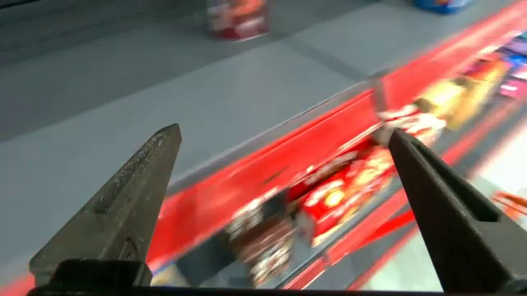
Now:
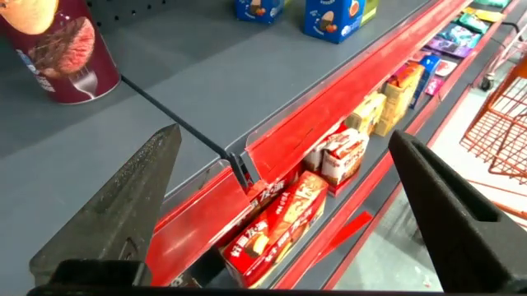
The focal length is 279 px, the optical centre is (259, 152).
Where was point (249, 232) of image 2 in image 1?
[324, 187]
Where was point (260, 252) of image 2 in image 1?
[333, 205]
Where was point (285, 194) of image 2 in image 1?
[360, 161]
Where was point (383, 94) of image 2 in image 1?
[460, 86]
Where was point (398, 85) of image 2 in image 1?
[478, 79]
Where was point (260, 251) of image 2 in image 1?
[334, 204]
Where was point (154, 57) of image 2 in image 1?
[291, 15]
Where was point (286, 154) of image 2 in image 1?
[409, 91]
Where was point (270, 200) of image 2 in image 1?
[341, 167]
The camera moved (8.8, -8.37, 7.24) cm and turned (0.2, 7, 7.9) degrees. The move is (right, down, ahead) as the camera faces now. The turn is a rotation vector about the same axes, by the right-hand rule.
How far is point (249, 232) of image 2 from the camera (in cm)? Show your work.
In image 1: (324, 187)
Lens distortion: small
With the camera's turn undone = (324, 187) rotated by (-0.2, -7, -7.9) degrees = (293, 180)
Disparity in y = 180 - 232 = -52 px
Pixels from centre = 180 - 152 = 28 px
Depth = (focal length * move down - pixels from centre * move ahead) / disparity = (279 * (-8.37) - 28 * 7.24) / (-52) = (-2335.23 - 202.72) / (-52) = -2537.95 / (-52) = 48.8 cm
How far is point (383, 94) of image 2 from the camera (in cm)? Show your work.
In image 1: (460, 86)
Lens distortion: small
With the camera's turn undone = (460, 86) rotated by (-0.2, -7, -7.9) degrees = (402, 69)
Disparity in y = 69 - 94 = -25 px
Pixels from centre = 69 - 152 = -83 px
Depth = (focal length * move down - pixels from centre * move ahead) / disparity = (279 * (-8.37) - (-83) * 7.24) / (-25) = (-2335.23 - (-600.92)) / (-25) = -1734.31 / (-25) = 69.4 cm
